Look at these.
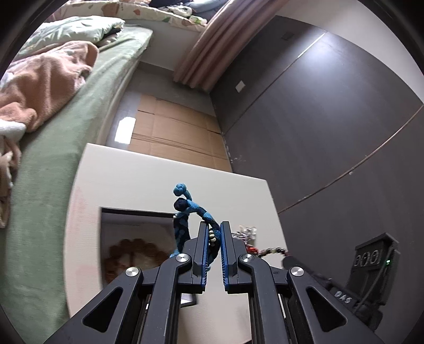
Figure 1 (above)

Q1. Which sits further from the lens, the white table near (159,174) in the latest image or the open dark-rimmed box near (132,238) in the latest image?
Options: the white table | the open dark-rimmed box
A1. the white table

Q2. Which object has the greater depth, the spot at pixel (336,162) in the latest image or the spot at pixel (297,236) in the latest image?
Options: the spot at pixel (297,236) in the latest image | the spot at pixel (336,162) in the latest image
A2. the spot at pixel (297,236) in the latest image

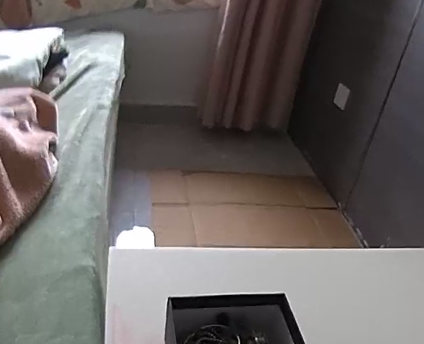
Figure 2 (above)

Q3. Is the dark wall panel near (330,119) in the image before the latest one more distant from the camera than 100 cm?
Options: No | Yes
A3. No

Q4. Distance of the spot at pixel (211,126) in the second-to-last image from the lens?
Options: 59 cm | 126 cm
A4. 126 cm

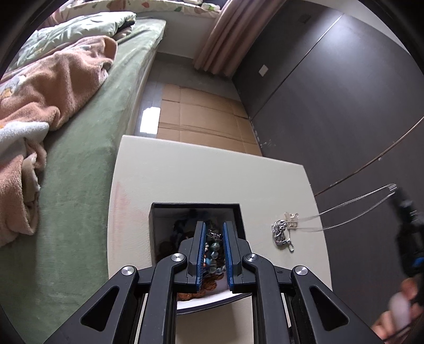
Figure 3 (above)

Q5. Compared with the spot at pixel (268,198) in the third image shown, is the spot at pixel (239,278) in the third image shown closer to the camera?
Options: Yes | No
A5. Yes

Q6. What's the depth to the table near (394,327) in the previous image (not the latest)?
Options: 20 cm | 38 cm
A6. 38 cm

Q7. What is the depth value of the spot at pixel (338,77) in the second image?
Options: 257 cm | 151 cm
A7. 151 cm

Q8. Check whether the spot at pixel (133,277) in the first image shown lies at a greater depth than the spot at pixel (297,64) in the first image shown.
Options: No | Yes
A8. No

